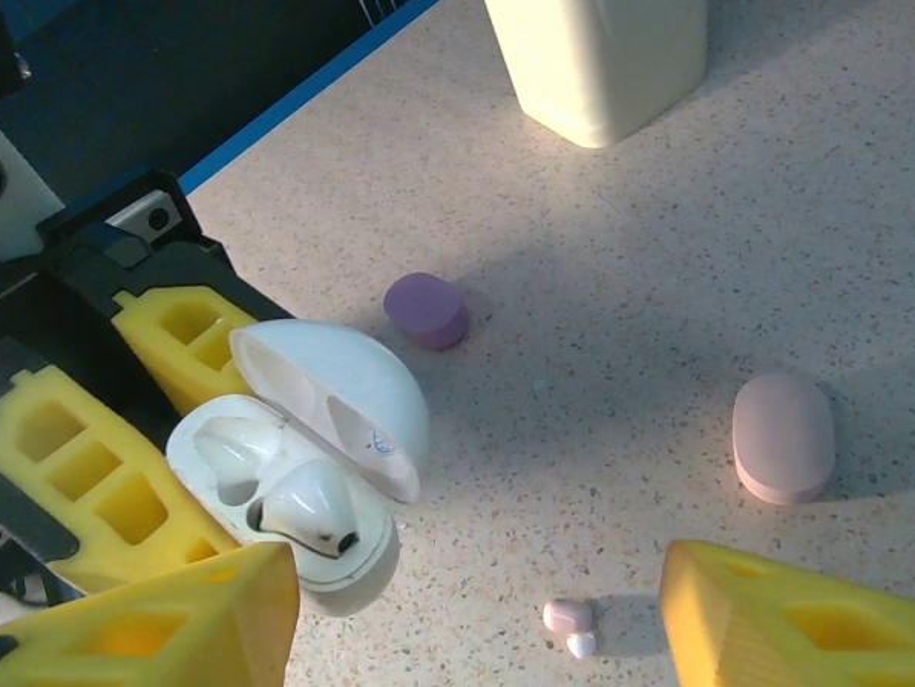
Q1. Were the two exactly the same model, which would appear tinier in this gripper's view, the lilac stub @ column 425, row 305 or the white stemmed earbud @ column 308, row 508?
A1. the lilac stub

Q2. Which is safer from a crop that removes the top part of the photo, the white stemmed earbud @ column 308, row 508 or the lilac stub @ column 425, row 305?
A2. the white stemmed earbud

